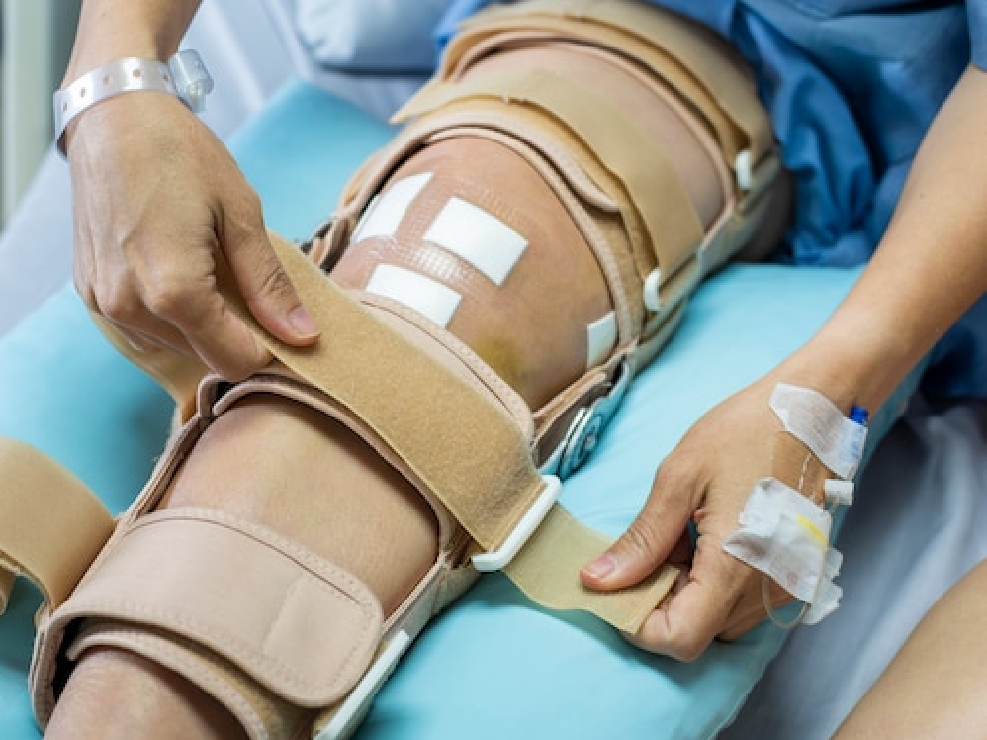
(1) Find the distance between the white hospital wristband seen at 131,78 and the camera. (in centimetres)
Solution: ~94.6 centimetres
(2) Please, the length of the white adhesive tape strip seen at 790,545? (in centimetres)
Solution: ~6.5 centimetres
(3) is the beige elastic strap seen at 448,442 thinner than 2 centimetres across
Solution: no
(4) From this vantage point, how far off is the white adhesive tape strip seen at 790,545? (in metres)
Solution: ~0.920 metres
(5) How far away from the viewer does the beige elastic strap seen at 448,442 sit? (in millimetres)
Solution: ~905 millimetres
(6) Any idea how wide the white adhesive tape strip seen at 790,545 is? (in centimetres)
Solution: ~4.0 centimetres
